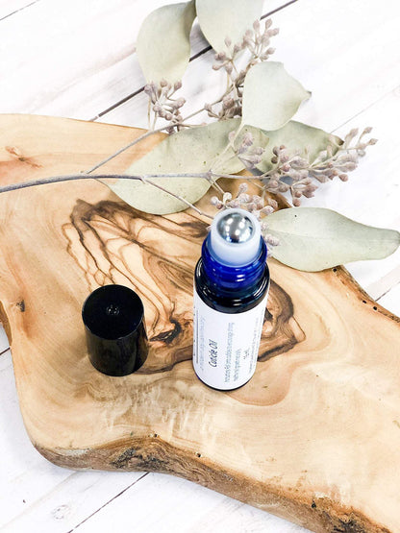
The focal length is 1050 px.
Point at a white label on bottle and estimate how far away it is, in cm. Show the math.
Location: (226, 344)
Edges: (219, 388), (230, 313)
Size in the image = sqrt((230 - 219)**2 + (388 - 313)**2) = 76 px
Real size ~ 2.3 cm
Distance = focal length * real size / size in the image = 1050 * 2.3 / 76 = 31.8 cm
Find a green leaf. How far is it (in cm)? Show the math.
Location: (179, 161)
Edges: (126, 202), (237, 123)
Size in the image = sqrt((237 - 126)**2 + (202 - 123)**2) = 136 px
Real size ~ 4.7 cm
Distance = focal length * real size / size in the image = 1050 * 4.7 / 136 = 36.3 cm
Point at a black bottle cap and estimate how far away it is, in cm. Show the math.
Location: (115, 329)
Edges: (109, 285), (121, 375)
Size in the image = sqrt((121 - 109)**2 + (375 - 285)**2) = 91 px
Real size ~ 2.8 cm
Distance = focal length * real size / size in the image = 1050 * 2.8 / 91 = 32.3 cm
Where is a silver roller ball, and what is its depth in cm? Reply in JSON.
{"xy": [236, 228], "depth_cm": 27.9}
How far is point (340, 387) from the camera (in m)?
0.337
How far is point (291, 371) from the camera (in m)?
0.340
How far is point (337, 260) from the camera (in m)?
0.350
